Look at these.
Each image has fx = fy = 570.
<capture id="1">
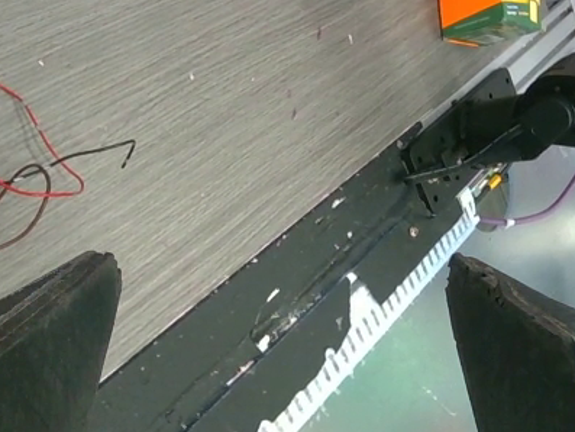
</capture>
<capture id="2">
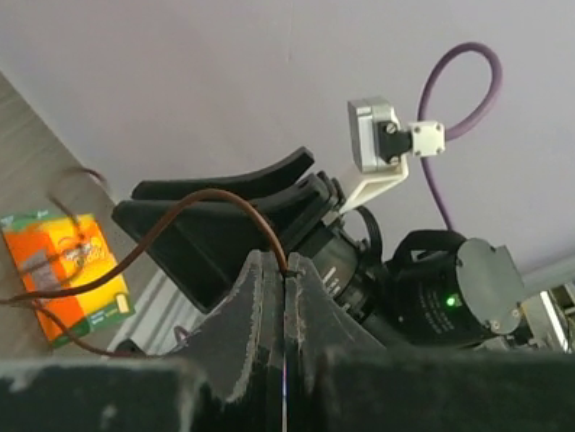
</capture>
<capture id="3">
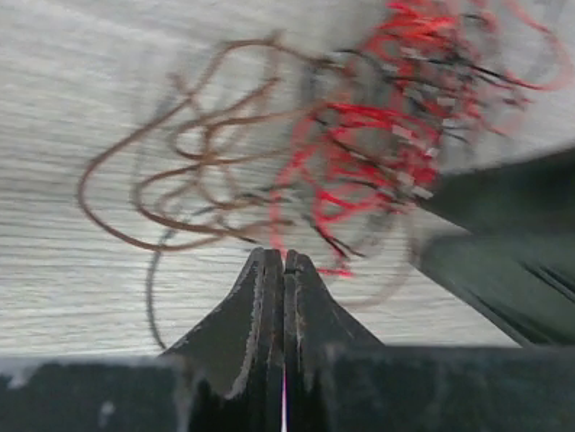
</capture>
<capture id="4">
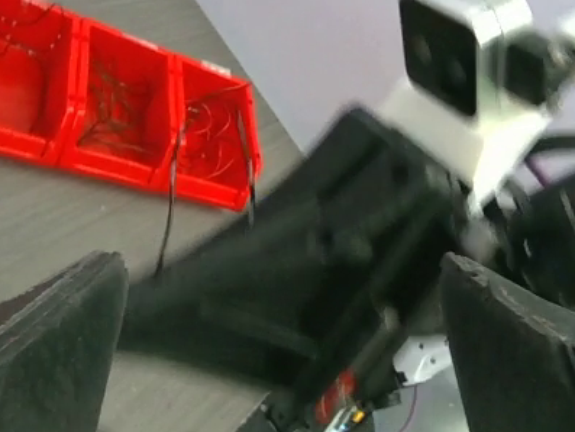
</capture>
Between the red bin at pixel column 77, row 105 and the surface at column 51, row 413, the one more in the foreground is the surface at column 51, row 413.
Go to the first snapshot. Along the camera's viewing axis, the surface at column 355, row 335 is 45.9 centimeters out.
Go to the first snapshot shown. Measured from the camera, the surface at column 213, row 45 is 38.3 centimeters away.
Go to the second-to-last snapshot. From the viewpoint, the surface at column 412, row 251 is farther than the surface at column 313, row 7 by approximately 6.6 centimeters.
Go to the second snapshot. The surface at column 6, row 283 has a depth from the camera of 60.4 centimeters.
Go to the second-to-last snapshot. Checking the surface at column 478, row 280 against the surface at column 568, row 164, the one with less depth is the surface at column 478, row 280.
